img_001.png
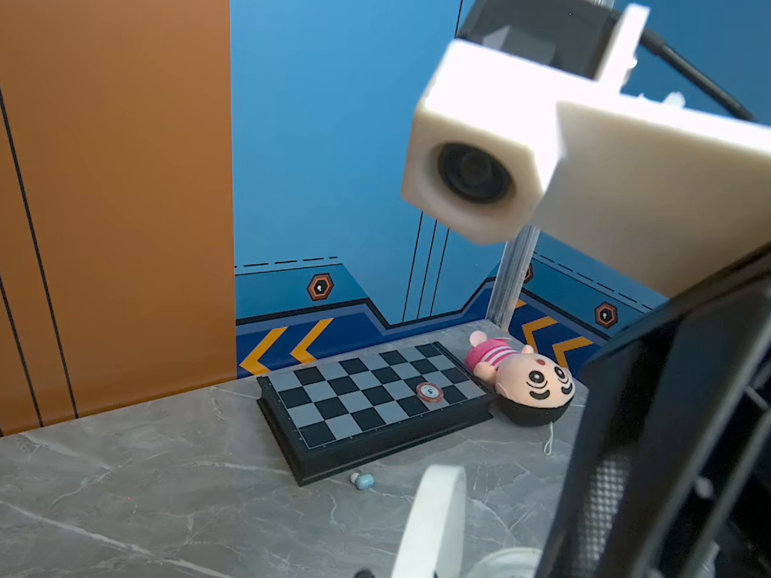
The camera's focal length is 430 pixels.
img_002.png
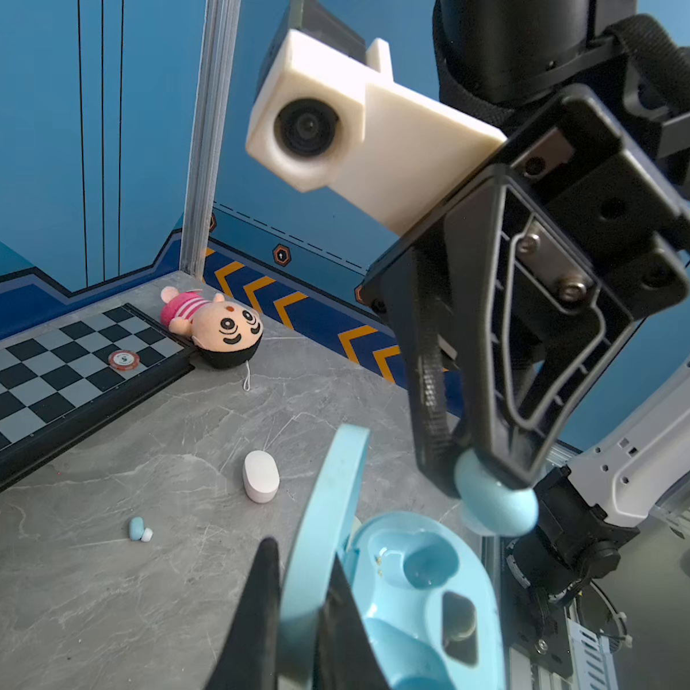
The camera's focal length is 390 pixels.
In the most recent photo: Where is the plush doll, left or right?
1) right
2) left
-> 2)
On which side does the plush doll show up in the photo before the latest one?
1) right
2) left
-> 1)
